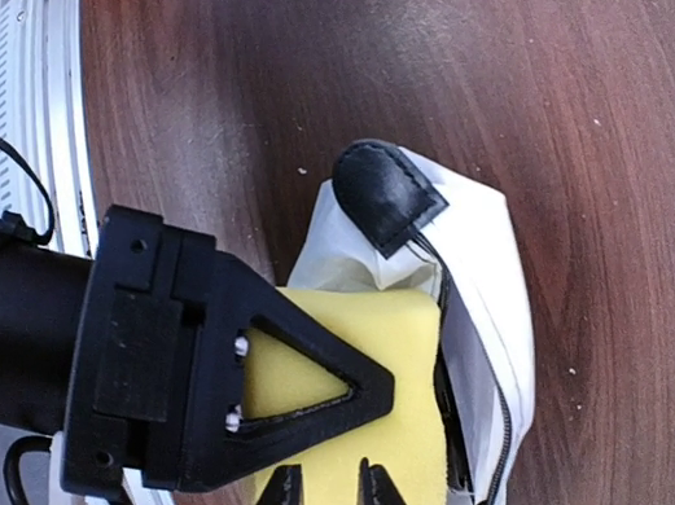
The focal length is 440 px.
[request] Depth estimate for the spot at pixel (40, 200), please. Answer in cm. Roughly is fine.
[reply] The spot at pixel (40, 200) sits about 29 cm away.
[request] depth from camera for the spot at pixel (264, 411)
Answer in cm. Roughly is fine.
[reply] 12 cm or so.
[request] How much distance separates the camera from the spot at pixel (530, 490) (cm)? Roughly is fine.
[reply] Roughly 21 cm.
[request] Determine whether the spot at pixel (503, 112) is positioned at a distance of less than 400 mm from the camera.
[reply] yep
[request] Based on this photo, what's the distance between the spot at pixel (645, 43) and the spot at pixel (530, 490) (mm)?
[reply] It's about 261 mm.
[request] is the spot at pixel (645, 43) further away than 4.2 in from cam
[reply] yep
